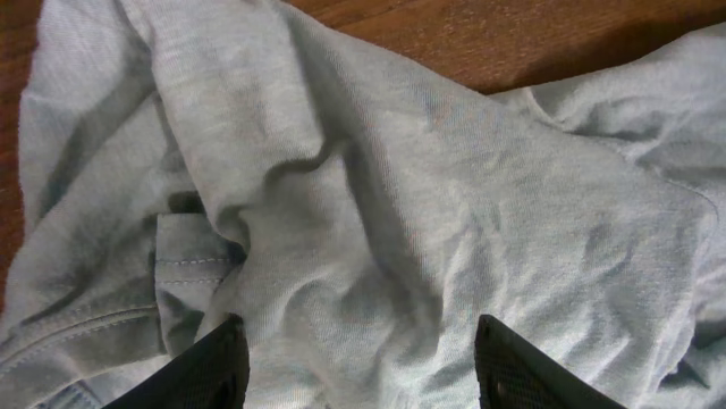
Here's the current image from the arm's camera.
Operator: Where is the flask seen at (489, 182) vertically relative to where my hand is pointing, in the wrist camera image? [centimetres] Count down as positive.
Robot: Not in view
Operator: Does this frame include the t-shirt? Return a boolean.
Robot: True
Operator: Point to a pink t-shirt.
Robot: Not in frame
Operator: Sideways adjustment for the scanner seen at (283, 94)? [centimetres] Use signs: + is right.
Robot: Not in view
